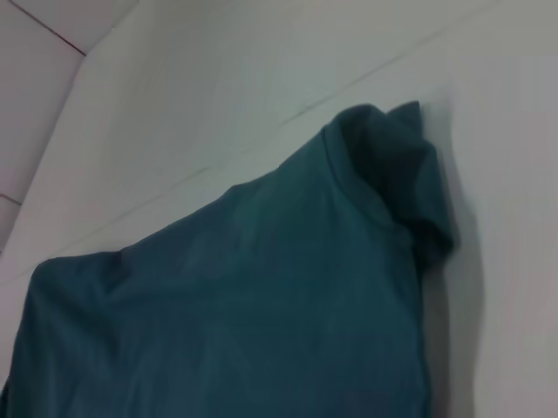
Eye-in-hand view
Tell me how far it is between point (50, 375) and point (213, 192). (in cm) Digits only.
25.4
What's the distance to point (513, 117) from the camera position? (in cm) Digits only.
29.9
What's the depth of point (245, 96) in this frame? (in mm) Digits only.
548
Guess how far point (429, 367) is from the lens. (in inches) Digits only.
10.4
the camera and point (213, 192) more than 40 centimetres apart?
yes
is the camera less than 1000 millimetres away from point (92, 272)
yes
